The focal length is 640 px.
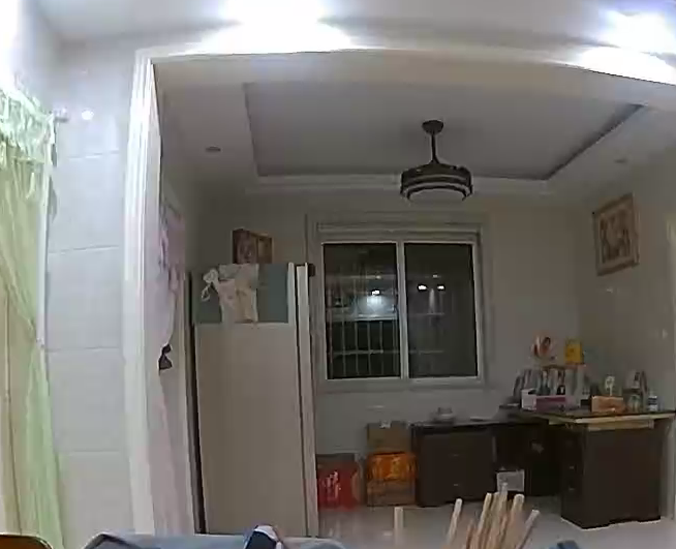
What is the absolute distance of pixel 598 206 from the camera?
4.967m

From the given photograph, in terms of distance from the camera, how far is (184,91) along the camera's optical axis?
10.880 feet

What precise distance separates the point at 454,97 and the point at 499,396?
259.9 cm

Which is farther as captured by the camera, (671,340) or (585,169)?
(585,169)

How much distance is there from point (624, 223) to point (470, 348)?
166.2 centimetres

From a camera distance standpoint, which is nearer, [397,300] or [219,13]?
[219,13]

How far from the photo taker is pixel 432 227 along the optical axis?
17.651 feet

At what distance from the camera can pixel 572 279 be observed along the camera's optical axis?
17.493 ft

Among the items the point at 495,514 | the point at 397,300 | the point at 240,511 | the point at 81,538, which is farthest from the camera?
the point at 397,300

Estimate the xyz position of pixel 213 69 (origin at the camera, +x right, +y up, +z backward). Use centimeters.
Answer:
(-56.0, 94.6, -276.4)

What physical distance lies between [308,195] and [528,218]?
190.2cm

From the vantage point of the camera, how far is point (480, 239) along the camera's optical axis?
536.3 cm

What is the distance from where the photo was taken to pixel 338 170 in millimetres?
4938

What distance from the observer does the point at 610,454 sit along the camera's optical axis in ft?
12.324

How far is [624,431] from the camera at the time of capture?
378.3 centimetres

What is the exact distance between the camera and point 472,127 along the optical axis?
13.888ft

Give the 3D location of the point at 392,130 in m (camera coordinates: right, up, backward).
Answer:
(0.361, 0.988, -4.265)

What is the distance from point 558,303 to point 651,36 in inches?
119.32

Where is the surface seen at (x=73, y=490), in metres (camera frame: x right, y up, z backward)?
(-1.061, -0.820, -2.266)

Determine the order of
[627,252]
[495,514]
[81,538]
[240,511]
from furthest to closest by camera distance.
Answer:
[627,252]
[240,511]
[81,538]
[495,514]

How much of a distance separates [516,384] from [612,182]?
1871 mm

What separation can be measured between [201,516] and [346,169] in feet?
9.163
